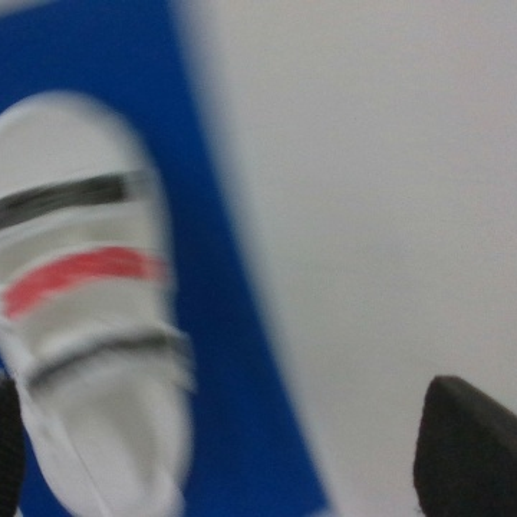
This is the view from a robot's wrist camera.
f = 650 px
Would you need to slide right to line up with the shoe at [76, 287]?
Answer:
no
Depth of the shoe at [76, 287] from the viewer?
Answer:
154 millimeters
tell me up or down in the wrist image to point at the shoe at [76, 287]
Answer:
up
